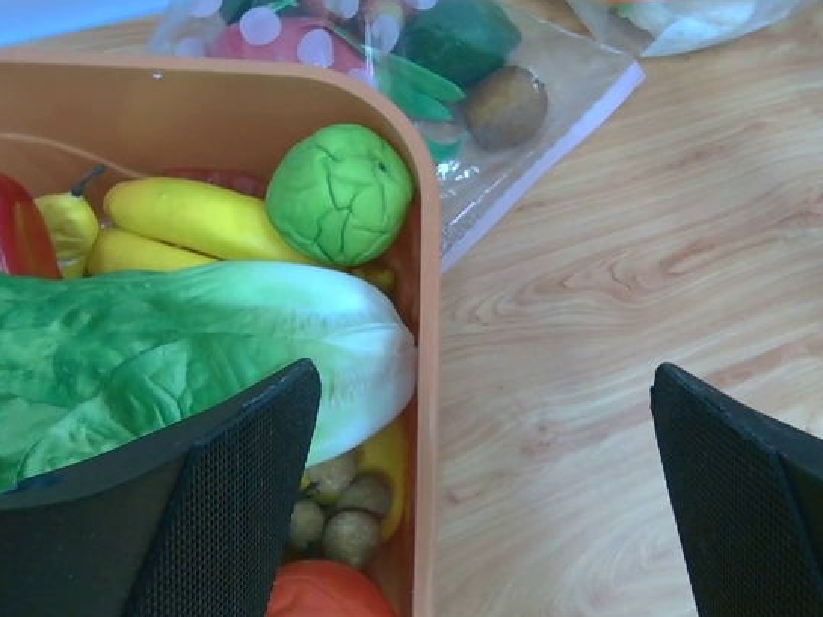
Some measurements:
The approach depth from the fingertips to the fuzzy brown kiwi at [505, 106] is about 311 millimetres.
The left-right offset of the fuzzy brown kiwi at [505, 106] with respect to the end effector is 12 millimetres right.
The horizontal offset in the image from the tool tip to the wrinkled green ball at [340, 195] is 67 millimetres left.
The orange plastic basket at [426, 313] lies ahead of the gripper tips, along the gripper axis, by 84 millimetres.
The distance from the camera to the wrinkled green ball at [340, 195] is 269 millimetres.
